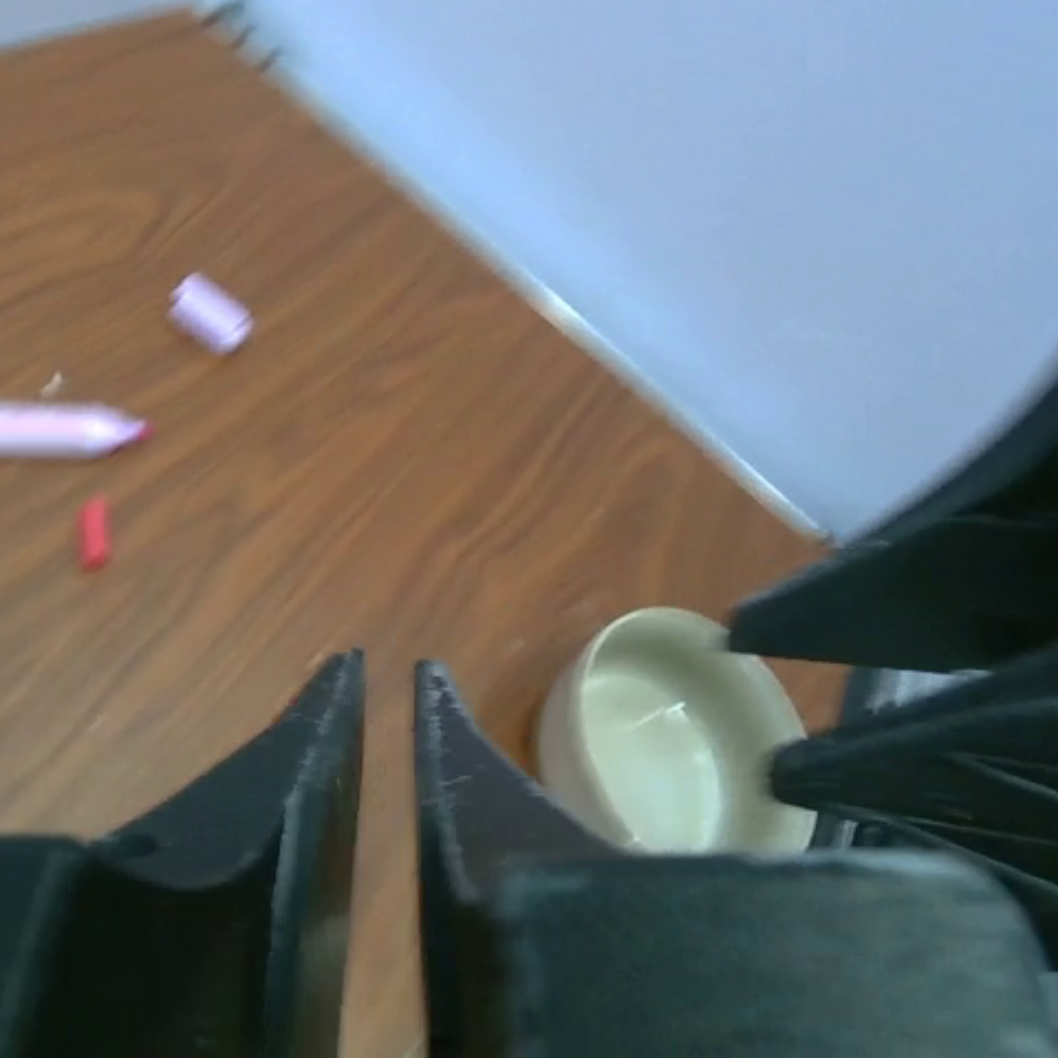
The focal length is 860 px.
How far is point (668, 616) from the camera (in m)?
0.459
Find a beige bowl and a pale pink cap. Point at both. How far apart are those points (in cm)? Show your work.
Beige bowl: at (664, 726), depth ≈ 48.8 cm
Pale pink cap: at (203, 309), depth ≈ 48.8 cm
Difference across the image ≈ 35.4 cm
Depth difference = 48.8 − 48.8 = 0.0 cm
Distance = √(difference across the image² + depth difference²) = √(35.4² + 0.0²) = 35.4 cm
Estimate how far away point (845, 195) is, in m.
0.578
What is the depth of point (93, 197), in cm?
51.7
